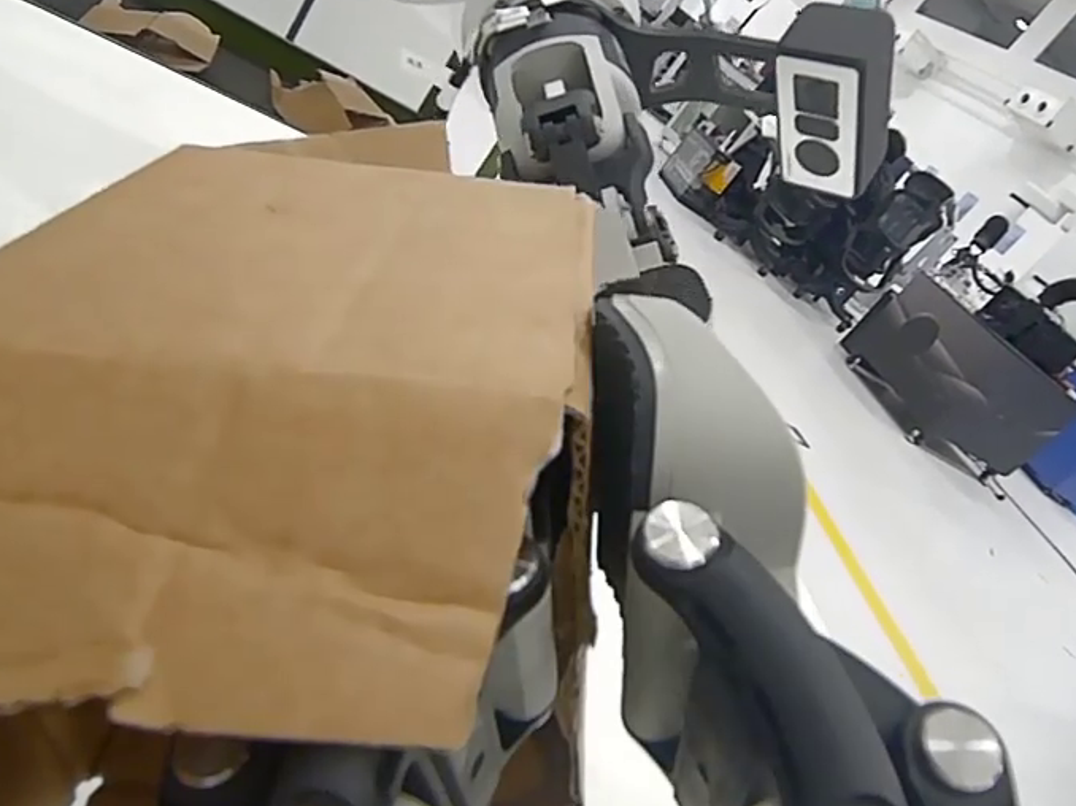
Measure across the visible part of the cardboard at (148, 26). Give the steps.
Physical span ≈ 17.8 cm
Endpoints: (98, 2), (215, 58)
Span in pixels = √((215 − 98)² + (58 − 2)²) = 130 px
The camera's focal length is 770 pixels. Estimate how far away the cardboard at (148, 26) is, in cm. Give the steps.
Depth = focal length × physical span ÷ span in pixels = 770 × 17.8 ÷ 130 = 105.4 cm
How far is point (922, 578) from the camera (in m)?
2.648
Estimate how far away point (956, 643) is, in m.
2.399
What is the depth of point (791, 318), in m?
4.407
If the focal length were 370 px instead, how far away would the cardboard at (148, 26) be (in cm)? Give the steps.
Depth = focal length × physical span ÷ span in pixels = 370 × 17.8 ÷ 130 = 50.7 cm
